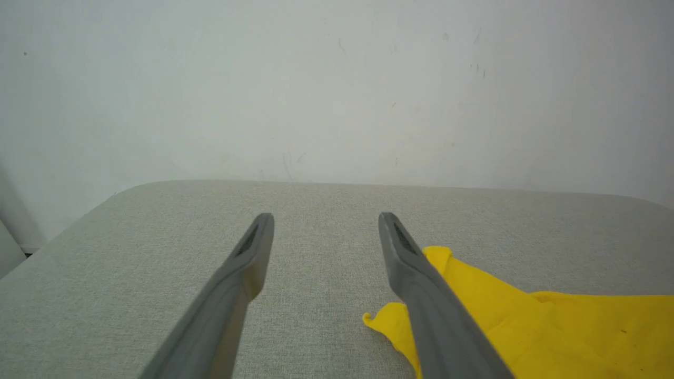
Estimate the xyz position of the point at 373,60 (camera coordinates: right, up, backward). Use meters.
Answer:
(0.077, 0.245, -0.524)

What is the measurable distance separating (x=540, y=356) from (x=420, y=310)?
0.543ft

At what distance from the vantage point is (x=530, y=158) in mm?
625

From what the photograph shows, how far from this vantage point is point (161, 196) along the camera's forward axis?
417 millimetres

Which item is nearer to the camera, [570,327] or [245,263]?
[245,263]

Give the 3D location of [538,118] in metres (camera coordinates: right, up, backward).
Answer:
(0.464, 0.145, -0.582)

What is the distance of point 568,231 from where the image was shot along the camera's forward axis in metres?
0.345

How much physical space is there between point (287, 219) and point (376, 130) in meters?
0.329

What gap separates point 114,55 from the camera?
1.657 ft

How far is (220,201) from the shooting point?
0.399 meters

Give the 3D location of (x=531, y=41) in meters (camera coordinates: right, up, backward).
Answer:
(0.398, 0.285, -0.512)

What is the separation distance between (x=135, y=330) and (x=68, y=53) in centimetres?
61.4

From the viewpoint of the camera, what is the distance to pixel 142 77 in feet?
1.728

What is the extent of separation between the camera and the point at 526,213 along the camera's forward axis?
0.390m

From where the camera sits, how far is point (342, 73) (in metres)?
0.533

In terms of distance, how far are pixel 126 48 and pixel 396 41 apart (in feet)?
1.750

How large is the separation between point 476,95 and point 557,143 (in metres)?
0.253

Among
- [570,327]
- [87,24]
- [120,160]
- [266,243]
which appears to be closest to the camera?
[266,243]

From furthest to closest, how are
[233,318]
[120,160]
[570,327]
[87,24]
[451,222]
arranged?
[120,160] > [87,24] > [451,222] > [570,327] > [233,318]

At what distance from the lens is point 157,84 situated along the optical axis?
534 millimetres

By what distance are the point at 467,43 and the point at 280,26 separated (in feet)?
1.210

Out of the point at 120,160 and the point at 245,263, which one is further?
the point at 120,160

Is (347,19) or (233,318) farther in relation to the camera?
(347,19)
